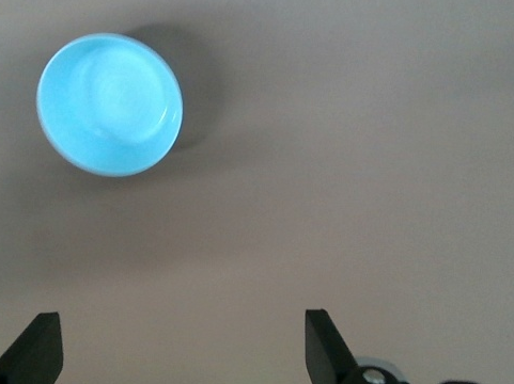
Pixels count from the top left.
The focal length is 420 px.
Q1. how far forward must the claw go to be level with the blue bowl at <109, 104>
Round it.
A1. 9 inches

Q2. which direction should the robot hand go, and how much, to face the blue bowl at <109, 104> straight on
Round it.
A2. left: 3 inches, up: 4 inches

